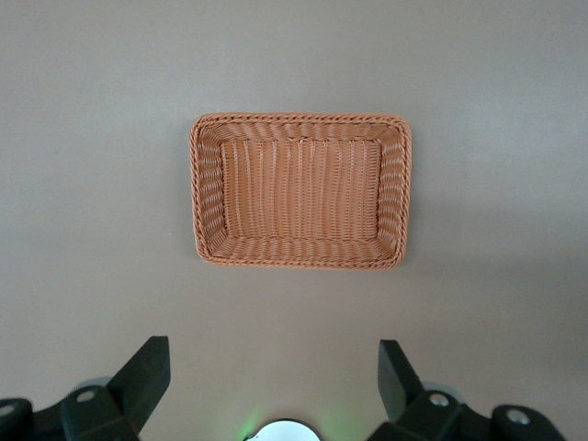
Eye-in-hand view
Measure the brown wicker basket at <307, 190> for me, longest side. Report lengths in cm.
Answer: Around 34.4 centimeters
the brown wicker basket at <307, 190> how wide
Report lengths in cm.
Answer: Around 24.2 centimeters
